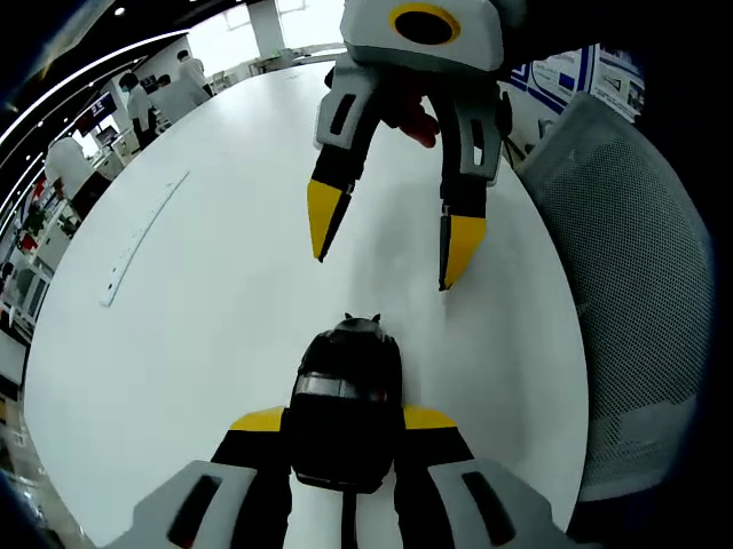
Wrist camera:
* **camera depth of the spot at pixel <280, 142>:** 35.9 centimetres
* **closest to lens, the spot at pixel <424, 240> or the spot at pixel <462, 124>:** the spot at pixel <462, 124>
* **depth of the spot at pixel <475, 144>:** 10.5 centimetres
